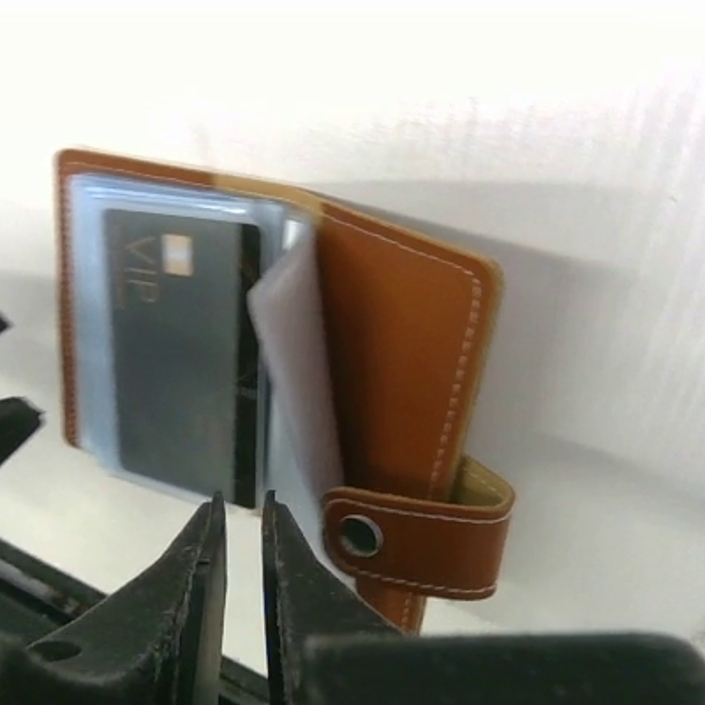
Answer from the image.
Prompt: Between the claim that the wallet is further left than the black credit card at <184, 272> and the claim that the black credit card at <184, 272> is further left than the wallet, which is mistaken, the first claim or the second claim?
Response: The first claim

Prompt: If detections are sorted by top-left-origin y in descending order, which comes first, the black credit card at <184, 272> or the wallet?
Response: The wallet

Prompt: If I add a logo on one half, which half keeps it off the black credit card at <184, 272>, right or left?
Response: Right

